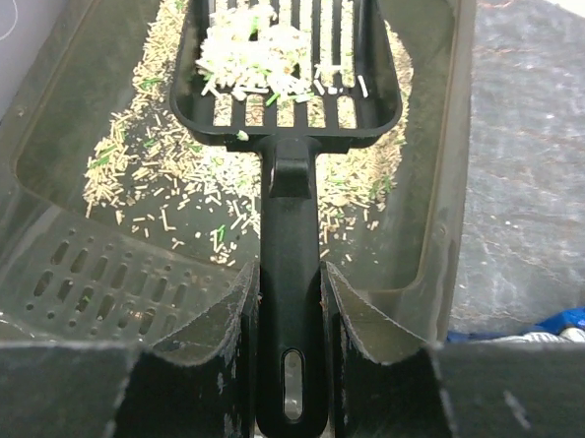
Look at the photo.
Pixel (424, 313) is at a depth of 18.6 cm.
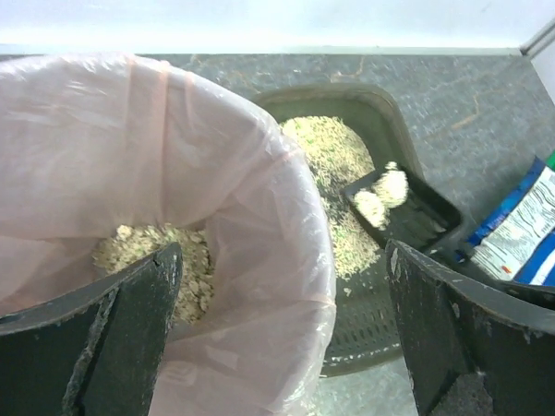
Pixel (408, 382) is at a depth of 46.0 cm.
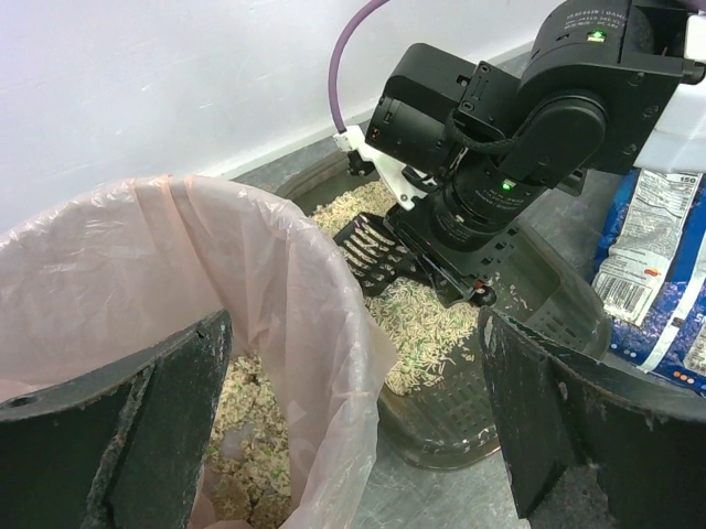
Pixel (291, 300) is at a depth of 25.0 cm.
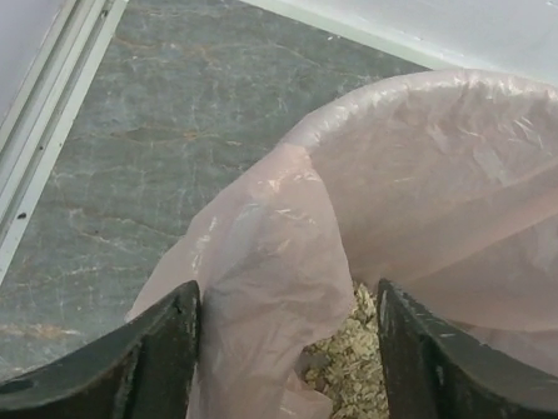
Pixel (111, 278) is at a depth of 40.7 cm.
